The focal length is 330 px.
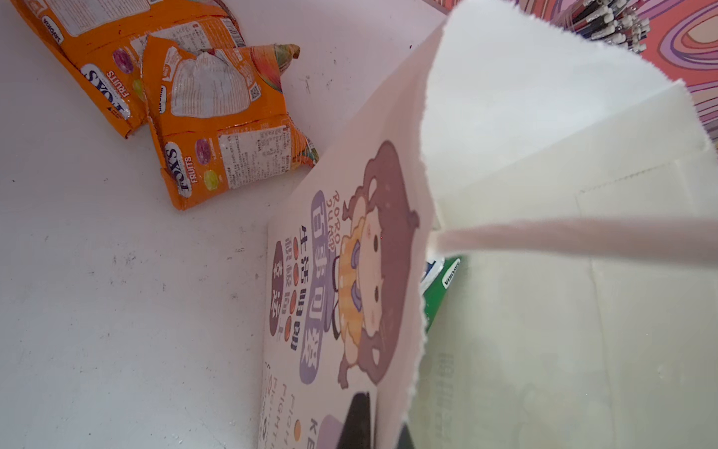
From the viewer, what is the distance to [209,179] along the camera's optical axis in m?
0.280

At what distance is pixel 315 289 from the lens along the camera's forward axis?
16.4 centimetres

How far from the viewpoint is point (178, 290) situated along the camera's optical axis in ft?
0.912

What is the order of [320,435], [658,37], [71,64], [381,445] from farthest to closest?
[658,37], [71,64], [320,435], [381,445]

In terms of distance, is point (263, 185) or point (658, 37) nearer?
point (263, 185)

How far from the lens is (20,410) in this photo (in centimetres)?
22.7

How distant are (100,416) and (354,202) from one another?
0.847 feet

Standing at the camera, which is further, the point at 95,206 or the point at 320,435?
the point at 95,206

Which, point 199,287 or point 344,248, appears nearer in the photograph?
point 344,248

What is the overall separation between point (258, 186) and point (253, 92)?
0.266ft

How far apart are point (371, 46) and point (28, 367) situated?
0.432 meters

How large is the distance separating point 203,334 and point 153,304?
0.045 metres

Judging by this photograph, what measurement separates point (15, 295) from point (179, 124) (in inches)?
6.16

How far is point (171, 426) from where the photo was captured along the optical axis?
0.257 meters

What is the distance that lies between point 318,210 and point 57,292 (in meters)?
0.220

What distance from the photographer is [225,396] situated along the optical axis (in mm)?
276

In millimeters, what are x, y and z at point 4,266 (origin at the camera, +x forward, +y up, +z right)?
(239, -27, -244)

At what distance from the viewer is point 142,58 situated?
271mm

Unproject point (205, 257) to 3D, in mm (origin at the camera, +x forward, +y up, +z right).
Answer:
(292, -26, -131)

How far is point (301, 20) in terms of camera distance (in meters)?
0.388

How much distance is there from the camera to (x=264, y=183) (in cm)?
32.7

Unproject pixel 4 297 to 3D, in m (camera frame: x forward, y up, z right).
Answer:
(0.235, -0.046, -0.241)

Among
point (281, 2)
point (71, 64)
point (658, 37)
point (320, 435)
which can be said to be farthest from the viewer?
point (658, 37)
